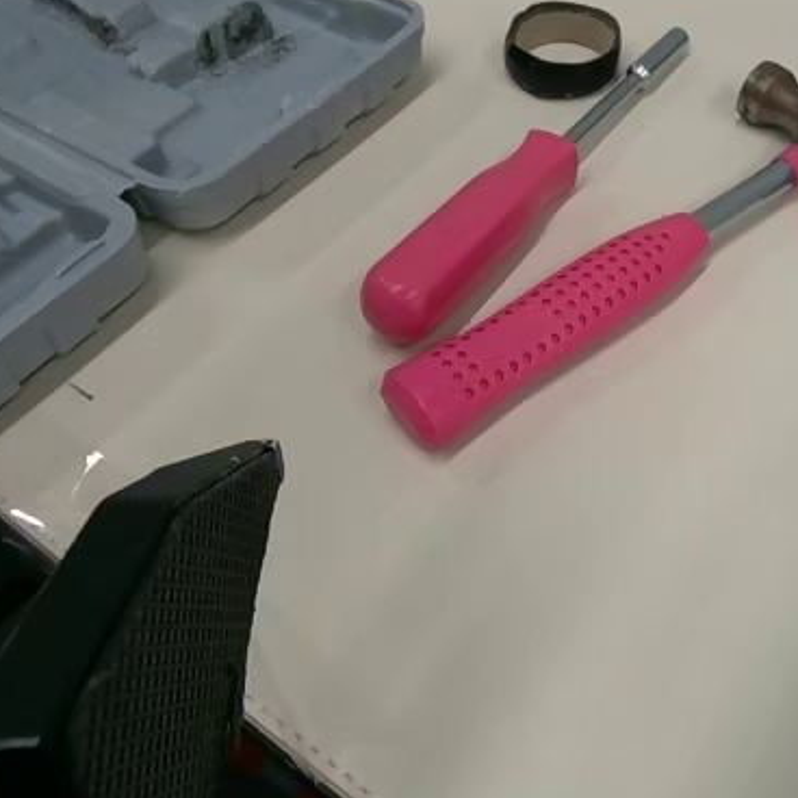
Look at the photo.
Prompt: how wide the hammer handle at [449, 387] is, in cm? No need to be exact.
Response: 2 cm.

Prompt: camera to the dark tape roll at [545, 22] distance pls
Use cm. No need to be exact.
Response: 30 cm.

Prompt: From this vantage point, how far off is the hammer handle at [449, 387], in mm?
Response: 200 mm.

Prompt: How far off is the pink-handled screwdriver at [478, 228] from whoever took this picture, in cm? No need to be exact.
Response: 23 cm.

